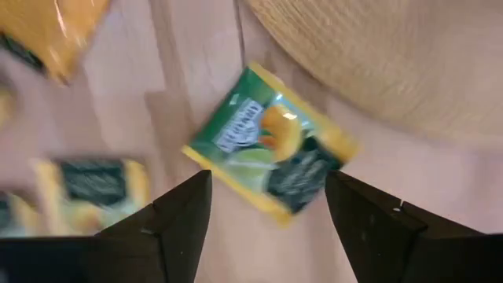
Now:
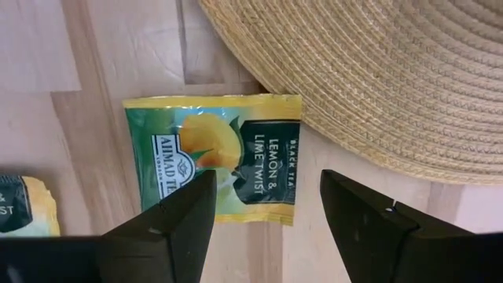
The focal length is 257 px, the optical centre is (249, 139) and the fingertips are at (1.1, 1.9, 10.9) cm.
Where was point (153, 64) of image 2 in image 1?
[219, 63]
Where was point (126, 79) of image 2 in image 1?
[200, 78]
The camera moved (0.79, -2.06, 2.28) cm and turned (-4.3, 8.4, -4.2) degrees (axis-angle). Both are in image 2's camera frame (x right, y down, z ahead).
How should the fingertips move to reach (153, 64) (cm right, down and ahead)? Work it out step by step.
In image 1: (219, 63)
Lens distortion: small
Without the rotation = (219, 63) rotated by (4.3, -8.4, 4.2) degrees = (185, 36)
Parallax in x = 185 − 153 = 32 px
Pixels from centre = 185 − 249 = -64 px
Depth = (focal length × move right − pixels from centre × move ahead) / parallax = (257 × 0.79 − (-64) × 2.28) / 32 = (203.03 − (-145.92)) / 32 = 348.95 / 32 = 10.9 cm
Right of the camera = (x − centre x) × depth / focal length = (153 − 249) × 10.9 / 257 = -4.1 cm
Down from the camera = (y − centre y) × depth / focal length = (64 − 139) × 10.9 / 257 = -3.2 cm
Offset = (right, down, depth) − fingertips = (-4.1, -3.2, 10.9) − (1.1, 1.9, 10.9) = (-5.2, -5.1, 0.0) cm
Between the fingers? no
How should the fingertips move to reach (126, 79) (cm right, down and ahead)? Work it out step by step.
In image 1: (200, 78)
Lens distortion: small
Without the rotation = (200, 78) rotated by (4.3, -8.4, 4.2) degrees = (164, 49)
Parallax in x = 164 − 126 = 38 px
Pixels from centre = 164 − 249 = -85 px
Depth = (focal length × move right − pixels from centre × move ahead) / parallax = (257 × 0.79 − (-85) × 2.28) / 38 = (203.03 − (-193.8)) / 38 = 396.83 / 38 = 10.4 cm
Right of the camera = (x − centre x) × depth / focal length = (126 − 249) × 10.4 / 257 = -5.0 cm
Down from the camera = (y − centre y) × depth / focal length = (79 − 139) × 10.4 / 257 = -2.4 cm
Offset = (right, down, depth) − fingertips = (-5.0, -2.4, 10.4) − (1.1, 1.9, 10.9) = (-6.1, -4.3, -0.5) cm
Between the fingers? no
